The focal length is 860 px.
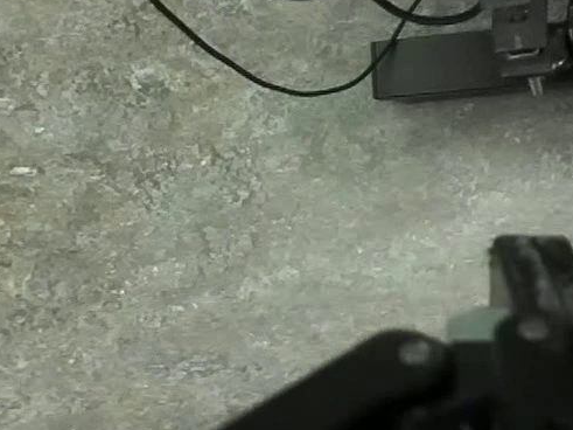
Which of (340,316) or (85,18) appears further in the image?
(85,18)

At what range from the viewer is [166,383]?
1200 millimetres

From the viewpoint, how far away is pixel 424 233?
1.068 metres

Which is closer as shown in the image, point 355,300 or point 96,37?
point 355,300

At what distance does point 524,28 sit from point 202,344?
904mm

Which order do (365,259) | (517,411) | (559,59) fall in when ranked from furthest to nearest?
(365,259) → (559,59) → (517,411)

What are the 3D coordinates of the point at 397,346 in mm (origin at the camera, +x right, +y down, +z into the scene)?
(16, 18, 120)

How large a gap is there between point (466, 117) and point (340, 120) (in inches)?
6.63

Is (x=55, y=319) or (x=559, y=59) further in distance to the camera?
(x=55, y=319)

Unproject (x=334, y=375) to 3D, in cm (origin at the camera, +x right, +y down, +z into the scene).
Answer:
(0.7, 2.2, 11.6)

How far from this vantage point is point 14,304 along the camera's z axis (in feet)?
4.269

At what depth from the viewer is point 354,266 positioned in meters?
1.102

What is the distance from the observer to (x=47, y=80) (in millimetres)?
1302

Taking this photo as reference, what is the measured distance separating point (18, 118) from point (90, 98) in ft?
0.409

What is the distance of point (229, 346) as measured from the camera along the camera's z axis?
1167 mm

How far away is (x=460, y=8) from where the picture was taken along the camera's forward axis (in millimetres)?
1066

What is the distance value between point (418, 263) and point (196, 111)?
381 mm

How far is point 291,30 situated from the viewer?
3.798ft

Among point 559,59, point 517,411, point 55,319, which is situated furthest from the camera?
point 55,319

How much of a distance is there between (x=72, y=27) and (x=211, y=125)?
27.7cm

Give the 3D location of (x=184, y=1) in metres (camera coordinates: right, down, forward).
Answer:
(-0.142, -0.303, 1.223)

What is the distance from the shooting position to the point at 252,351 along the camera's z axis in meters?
1.152

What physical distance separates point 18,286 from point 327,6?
60.9 cm
